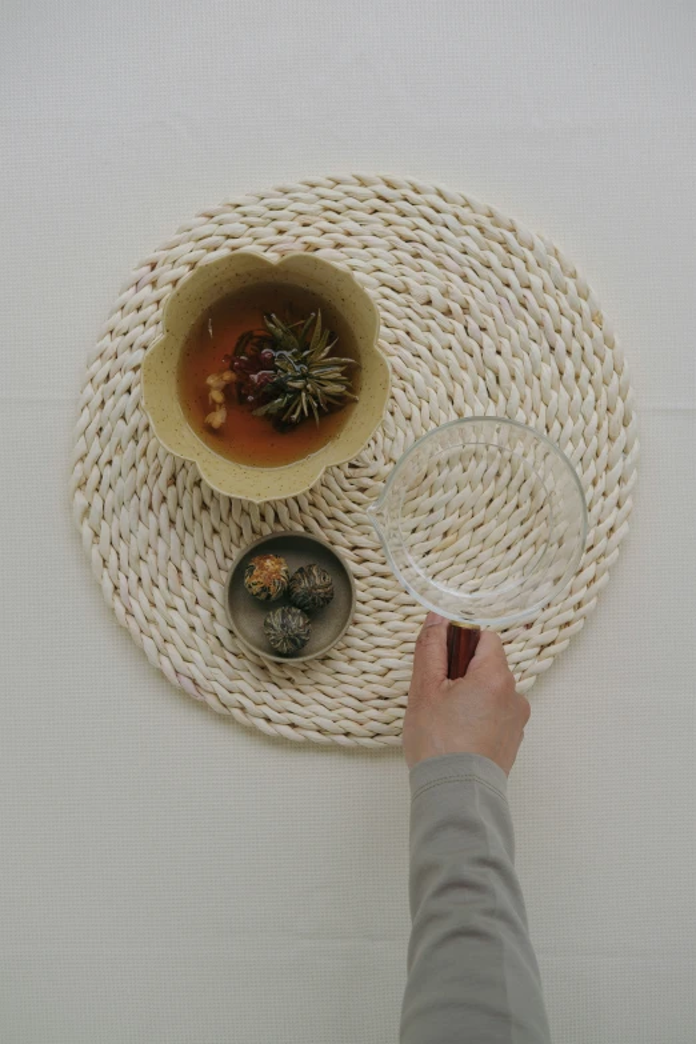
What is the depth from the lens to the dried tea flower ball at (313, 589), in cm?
60.2
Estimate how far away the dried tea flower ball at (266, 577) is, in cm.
59.6
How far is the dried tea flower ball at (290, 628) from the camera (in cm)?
59.8
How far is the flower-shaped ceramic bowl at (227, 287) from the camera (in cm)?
57.9
